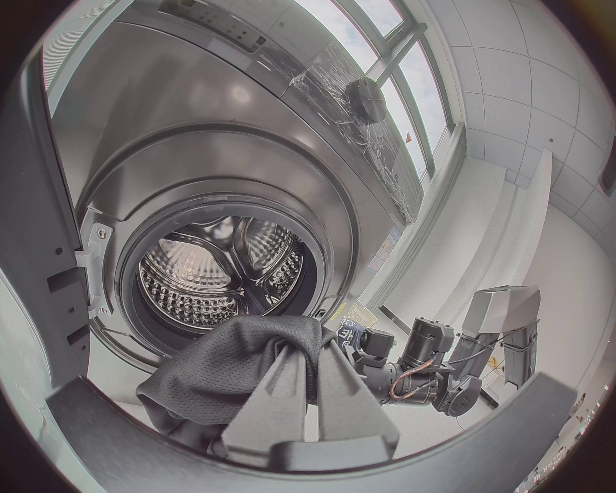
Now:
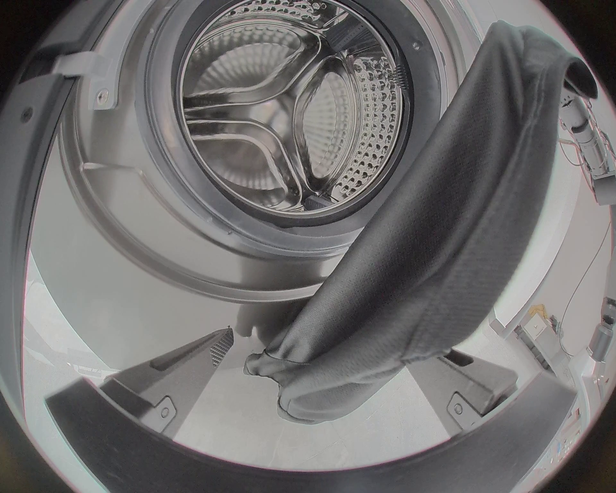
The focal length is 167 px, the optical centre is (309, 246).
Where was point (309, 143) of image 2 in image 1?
[250, 246]
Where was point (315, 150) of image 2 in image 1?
[255, 250]
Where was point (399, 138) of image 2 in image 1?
[298, 280]
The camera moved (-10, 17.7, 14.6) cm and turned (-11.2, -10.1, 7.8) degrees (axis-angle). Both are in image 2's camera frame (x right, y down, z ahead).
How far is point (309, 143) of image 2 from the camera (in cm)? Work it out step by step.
In image 1: (250, 246)
Lens distortion: too large to triangulate
Depth ≈ 38.5 cm
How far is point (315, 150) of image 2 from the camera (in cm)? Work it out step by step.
In image 1: (255, 250)
Lens distortion: too large to triangulate
Depth ≈ 40.2 cm
